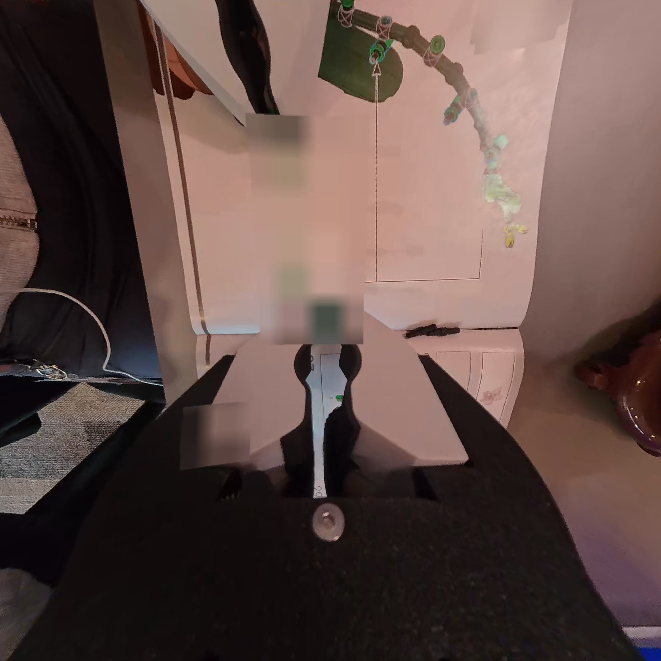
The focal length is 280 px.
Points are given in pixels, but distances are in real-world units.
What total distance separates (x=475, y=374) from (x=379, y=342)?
0.083m

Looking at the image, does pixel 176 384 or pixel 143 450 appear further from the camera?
pixel 176 384

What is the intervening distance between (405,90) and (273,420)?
0.480 ft

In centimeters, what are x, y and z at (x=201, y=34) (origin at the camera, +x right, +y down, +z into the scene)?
(-4.2, -9.7, 9.1)

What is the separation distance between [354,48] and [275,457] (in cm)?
16.1

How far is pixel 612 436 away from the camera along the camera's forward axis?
0.166 metres

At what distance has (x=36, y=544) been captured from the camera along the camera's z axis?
204 millimetres

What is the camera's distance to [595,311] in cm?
14.6

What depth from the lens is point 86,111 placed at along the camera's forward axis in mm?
230

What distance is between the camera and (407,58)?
0.391ft

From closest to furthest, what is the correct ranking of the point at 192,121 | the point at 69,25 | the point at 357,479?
1. the point at 192,121
2. the point at 357,479
3. the point at 69,25

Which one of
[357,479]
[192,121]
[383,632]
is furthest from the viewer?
[357,479]

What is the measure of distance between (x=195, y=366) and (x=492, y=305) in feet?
0.549

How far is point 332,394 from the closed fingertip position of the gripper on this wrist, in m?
0.051

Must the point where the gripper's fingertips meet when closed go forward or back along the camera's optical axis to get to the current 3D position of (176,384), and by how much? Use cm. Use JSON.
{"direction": "forward", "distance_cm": 2.0}

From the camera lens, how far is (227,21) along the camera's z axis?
9.1cm

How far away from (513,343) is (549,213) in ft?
0.217

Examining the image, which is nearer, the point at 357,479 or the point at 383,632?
the point at 383,632

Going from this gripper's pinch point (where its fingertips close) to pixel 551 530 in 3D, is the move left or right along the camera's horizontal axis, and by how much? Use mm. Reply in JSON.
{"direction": "right", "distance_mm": 43}

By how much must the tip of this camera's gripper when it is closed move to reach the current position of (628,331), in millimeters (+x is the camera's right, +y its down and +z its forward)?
(161, 11, 6)

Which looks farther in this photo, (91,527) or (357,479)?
(357,479)

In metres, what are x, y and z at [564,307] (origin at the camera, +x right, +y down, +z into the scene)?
(0.123, -0.012, 0.146)

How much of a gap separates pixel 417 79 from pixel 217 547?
173mm

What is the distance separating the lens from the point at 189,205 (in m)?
0.137

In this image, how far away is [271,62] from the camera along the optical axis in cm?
9.6

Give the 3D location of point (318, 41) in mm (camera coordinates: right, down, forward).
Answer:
(-4, -98, 94)

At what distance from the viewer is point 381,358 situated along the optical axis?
93 mm
